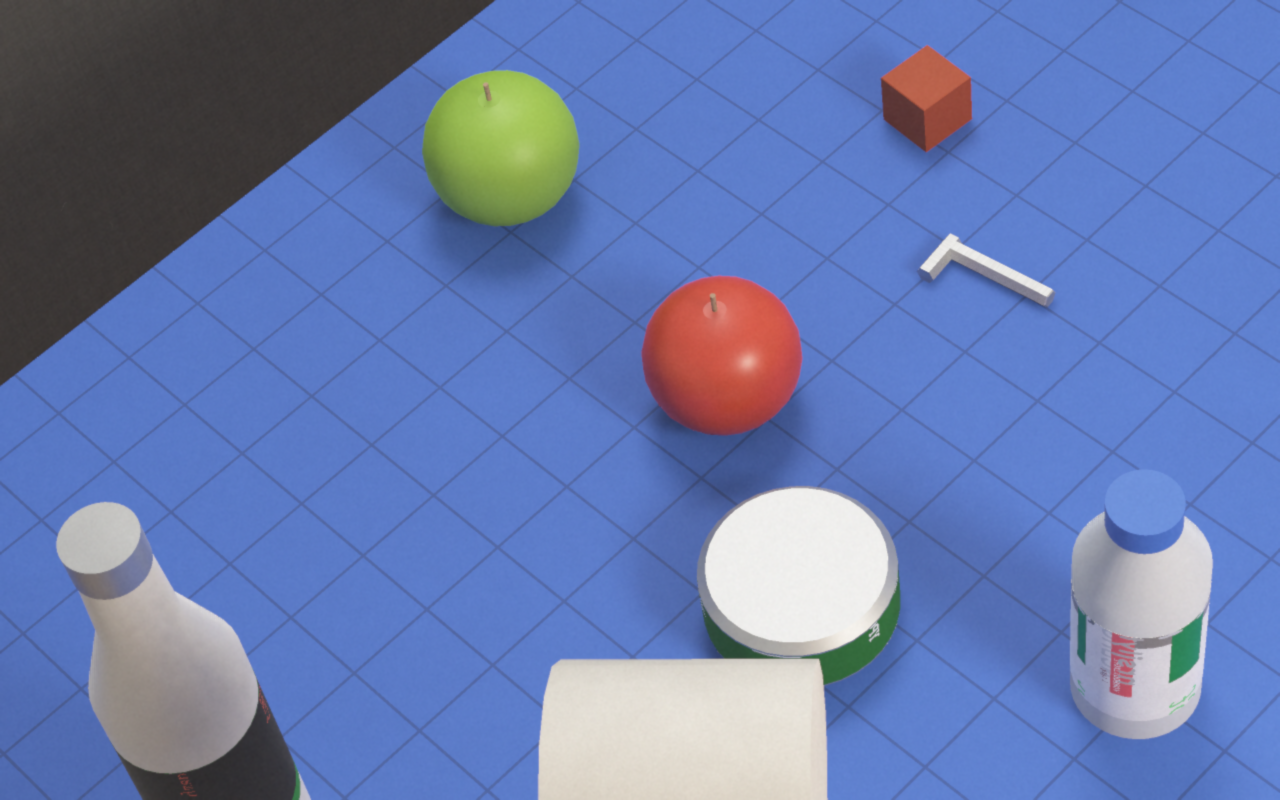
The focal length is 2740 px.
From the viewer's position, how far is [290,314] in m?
1.31

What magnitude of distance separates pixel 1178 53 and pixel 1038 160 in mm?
96

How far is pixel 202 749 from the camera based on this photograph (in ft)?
3.36

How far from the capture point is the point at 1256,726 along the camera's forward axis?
1.12 m

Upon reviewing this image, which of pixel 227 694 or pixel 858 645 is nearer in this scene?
pixel 227 694

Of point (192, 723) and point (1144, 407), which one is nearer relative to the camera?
point (192, 723)

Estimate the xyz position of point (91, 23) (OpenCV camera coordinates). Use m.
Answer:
(-0.345, -0.237, 1.723)

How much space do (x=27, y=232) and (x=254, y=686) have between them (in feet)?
2.66

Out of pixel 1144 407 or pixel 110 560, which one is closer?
pixel 110 560

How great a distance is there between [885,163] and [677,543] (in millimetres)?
236

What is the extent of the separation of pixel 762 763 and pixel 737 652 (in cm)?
37.1

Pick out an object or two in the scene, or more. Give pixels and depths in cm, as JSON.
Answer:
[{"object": "can", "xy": [800, 581], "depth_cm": 114.5}, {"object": "hex key", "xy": [984, 268], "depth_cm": 126.8}]

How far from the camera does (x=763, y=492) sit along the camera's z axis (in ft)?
3.87

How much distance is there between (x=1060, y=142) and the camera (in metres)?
1.32

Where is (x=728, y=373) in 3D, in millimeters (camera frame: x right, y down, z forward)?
(38, -12, 1189)

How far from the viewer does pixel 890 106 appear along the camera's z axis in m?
1.32

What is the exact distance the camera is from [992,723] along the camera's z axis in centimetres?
113.5

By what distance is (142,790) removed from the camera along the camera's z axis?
105.8 centimetres
